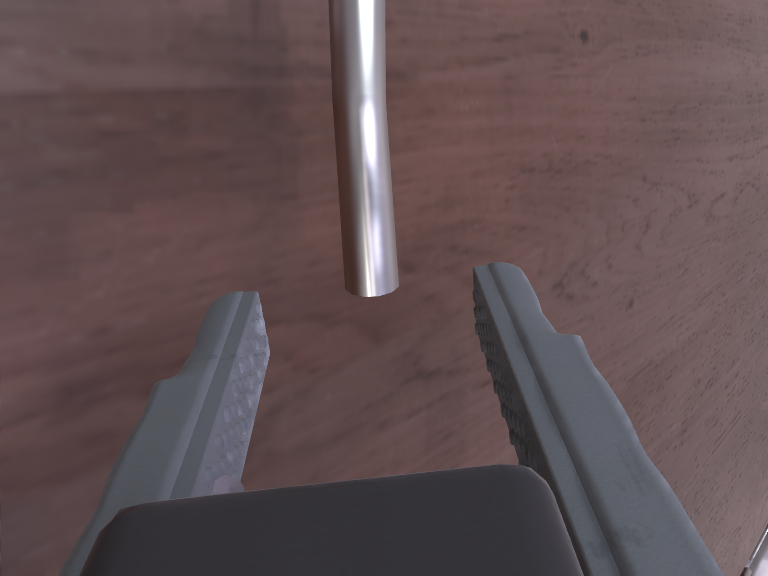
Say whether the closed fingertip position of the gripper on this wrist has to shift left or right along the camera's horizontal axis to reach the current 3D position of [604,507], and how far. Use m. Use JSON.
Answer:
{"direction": "right", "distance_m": 0.031}

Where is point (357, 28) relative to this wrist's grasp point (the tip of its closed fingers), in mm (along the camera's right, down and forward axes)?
(-3, -73, 18)

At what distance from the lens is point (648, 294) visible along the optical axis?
22.16 inches

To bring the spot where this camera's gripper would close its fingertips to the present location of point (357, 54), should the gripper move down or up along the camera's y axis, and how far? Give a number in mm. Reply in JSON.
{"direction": "up", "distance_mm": 66}

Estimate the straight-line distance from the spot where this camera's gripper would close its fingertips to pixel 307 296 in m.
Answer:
0.108

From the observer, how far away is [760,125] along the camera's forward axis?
760mm

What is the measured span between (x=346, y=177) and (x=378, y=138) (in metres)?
0.014

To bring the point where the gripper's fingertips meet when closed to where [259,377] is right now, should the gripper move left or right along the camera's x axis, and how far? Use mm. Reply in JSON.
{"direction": "left", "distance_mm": 23}

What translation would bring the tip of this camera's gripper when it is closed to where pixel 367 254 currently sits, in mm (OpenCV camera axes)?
(-1, -15, 40)

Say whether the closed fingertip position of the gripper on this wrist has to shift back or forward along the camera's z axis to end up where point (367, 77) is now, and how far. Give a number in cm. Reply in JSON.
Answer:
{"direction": "forward", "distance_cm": 2.1}

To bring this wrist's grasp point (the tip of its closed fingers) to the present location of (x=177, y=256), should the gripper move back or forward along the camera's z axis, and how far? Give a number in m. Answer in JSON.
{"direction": "forward", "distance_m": 0.058}

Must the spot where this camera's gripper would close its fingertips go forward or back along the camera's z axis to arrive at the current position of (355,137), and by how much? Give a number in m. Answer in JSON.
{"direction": "forward", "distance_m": 0.026}

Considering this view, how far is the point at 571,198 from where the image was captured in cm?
43.7

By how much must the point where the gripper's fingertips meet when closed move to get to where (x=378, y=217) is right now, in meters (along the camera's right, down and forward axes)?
(0.002, -0.025, 0.036)

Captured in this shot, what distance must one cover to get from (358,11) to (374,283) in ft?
0.246

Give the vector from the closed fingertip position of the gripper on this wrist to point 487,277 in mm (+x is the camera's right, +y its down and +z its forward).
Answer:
(26, -7, -11)

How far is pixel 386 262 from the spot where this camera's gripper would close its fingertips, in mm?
45

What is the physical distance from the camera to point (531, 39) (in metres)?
0.376

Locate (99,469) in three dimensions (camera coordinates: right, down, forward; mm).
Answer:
(-85, 54, 216)
